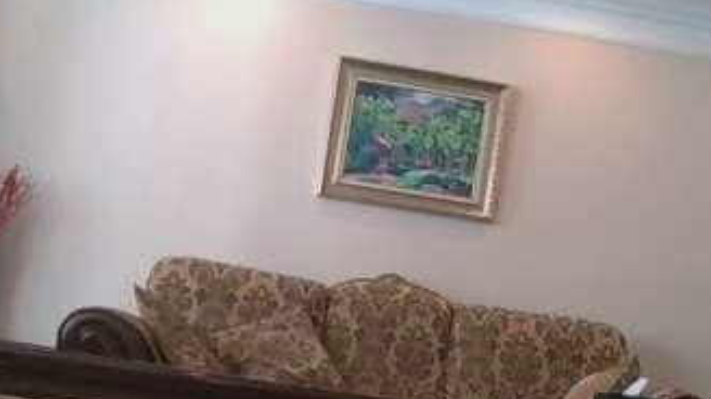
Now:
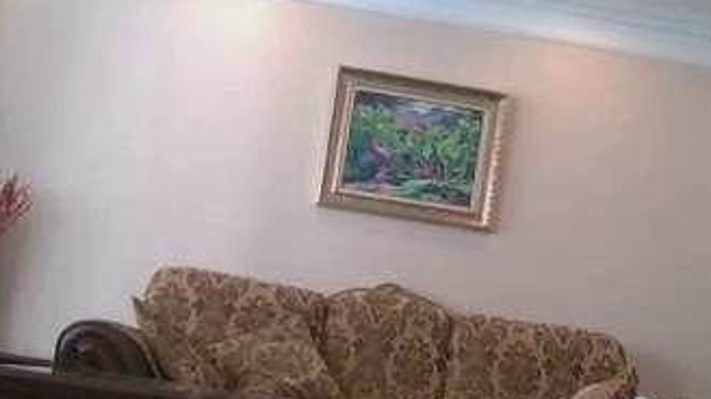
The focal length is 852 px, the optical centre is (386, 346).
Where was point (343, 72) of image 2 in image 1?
[344, 63]
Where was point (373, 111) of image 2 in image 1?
[375, 102]
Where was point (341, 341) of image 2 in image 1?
[342, 330]
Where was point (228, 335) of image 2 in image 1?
[230, 323]
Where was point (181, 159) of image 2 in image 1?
[182, 150]
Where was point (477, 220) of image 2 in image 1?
[479, 210]
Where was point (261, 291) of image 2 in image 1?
[262, 281]
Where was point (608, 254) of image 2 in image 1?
[609, 245]
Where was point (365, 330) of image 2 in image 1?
[366, 320]
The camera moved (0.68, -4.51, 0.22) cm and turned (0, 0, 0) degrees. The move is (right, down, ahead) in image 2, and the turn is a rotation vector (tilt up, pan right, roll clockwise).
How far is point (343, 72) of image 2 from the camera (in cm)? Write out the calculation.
Same point in image 1: (344, 63)
Lens distortion: small
With the camera's turn undone = (344, 63) rotated by (0, 0, 0) degrees = (344, 63)
Parallax in y = 63 − 72 = -9 px, too small to triangulate
Estimated depth ≈ 385.5 cm
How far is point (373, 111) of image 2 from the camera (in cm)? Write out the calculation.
Same point in image 1: (375, 102)
Lens distortion: small
With the camera's turn undone = (375, 102) rotated by (0, 0, 0) degrees = (375, 102)
Parallax in y = 102 − 111 = -9 px, too small to triangulate
Estimated depth ≈ 386.6 cm
